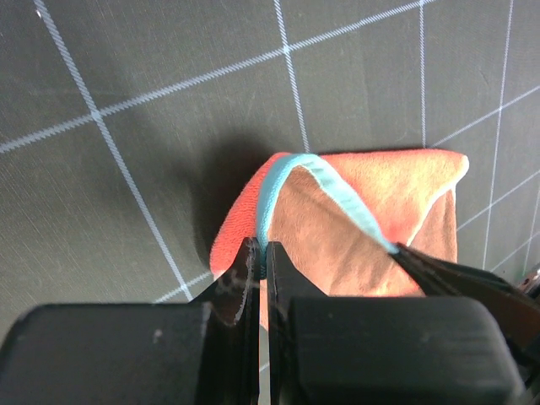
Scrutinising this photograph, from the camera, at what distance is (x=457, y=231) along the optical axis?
1.124ft

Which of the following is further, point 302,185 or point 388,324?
point 302,185

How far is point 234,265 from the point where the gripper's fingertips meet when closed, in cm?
4.4

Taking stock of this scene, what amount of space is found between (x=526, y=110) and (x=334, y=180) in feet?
0.850

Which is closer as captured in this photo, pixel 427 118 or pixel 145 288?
pixel 145 288

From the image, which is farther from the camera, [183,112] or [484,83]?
[484,83]

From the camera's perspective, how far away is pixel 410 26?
0.220 meters

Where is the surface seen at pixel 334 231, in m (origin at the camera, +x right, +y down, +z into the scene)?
(0.046, 0.020, 0.239)

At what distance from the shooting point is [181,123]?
168 millimetres

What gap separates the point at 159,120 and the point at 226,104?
0.036m

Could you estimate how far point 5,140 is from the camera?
5.33 inches

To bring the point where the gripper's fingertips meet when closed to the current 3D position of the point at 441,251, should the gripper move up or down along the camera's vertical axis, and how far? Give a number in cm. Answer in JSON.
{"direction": "down", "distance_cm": 2.8}

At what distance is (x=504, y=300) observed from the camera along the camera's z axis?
19.0 cm

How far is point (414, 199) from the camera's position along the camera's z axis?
0.869ft

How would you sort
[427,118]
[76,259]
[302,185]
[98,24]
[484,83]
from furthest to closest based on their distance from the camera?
[484,83]
[427,118]
[302,185]
[76,259]
[98,24]

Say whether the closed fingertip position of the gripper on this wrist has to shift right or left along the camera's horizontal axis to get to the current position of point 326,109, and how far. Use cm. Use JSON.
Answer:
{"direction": "right", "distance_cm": 3.9}

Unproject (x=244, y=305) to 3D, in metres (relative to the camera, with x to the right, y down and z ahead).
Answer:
(-0.006, 0.023, 0.074)

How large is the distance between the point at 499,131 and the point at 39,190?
0.374 metres

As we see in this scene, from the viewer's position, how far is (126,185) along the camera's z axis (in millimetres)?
165

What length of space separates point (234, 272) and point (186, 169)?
0.309ft

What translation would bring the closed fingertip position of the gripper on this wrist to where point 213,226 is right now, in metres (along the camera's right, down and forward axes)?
(-0.031, -0.005, 0.048)

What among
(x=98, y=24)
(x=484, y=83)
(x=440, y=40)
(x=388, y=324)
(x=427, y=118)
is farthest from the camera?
(x=484, y=83)

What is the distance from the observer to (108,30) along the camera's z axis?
140mm

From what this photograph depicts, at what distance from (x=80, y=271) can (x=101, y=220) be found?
29 mm

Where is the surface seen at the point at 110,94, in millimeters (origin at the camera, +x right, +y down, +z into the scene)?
(-72, -50, 148)

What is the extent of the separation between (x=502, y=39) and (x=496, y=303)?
8.63 inches

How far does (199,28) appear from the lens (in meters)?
0.157
